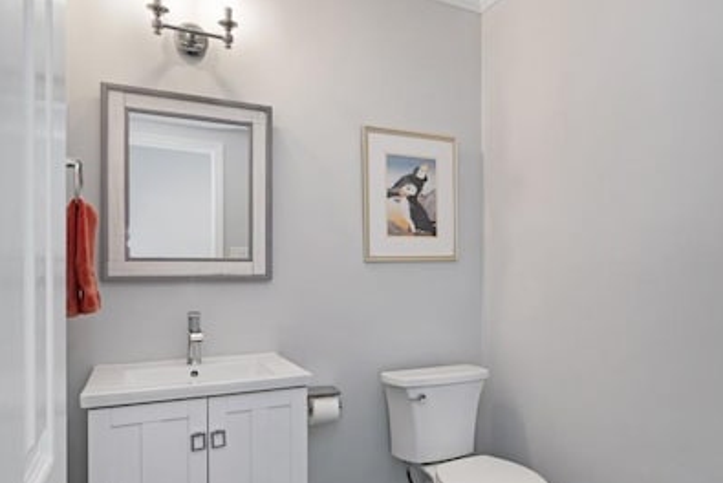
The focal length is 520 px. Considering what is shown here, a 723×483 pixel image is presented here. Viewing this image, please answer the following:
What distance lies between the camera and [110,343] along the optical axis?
6.52 feet

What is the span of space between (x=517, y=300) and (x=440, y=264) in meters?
0.41

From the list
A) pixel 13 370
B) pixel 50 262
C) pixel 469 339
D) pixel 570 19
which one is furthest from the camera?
pixel 469 339

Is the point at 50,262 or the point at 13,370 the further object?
the point at 50,262

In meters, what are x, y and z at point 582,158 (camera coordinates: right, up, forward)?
(0.89, 0.33, 2.02)

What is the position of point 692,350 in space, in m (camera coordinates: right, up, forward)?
(1.06, -0.35, 1.55)

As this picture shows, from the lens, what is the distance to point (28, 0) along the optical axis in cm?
58

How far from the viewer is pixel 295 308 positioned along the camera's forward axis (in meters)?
2.25

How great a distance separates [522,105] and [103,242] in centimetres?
182

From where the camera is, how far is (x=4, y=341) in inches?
18.2

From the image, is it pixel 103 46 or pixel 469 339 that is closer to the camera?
pixel 103 46

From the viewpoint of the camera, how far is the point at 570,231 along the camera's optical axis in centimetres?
207

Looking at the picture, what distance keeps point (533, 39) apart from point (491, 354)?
148 centimetres

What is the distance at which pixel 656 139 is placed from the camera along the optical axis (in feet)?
5.61

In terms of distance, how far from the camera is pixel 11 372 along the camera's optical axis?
483 mm

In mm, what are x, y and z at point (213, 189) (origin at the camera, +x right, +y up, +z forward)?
(-574, 200, 2179)

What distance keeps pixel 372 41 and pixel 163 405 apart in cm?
176

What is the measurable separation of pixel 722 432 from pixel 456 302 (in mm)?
1301

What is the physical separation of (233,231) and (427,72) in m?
1.20

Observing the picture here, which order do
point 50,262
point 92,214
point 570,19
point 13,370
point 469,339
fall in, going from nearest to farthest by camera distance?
point 13,370 < point 50,262 < point 92,214 < point 570,19 < point 469,339

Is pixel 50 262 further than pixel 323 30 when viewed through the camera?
No

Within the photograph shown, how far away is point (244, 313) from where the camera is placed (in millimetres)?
2170

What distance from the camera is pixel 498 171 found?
2.53 m
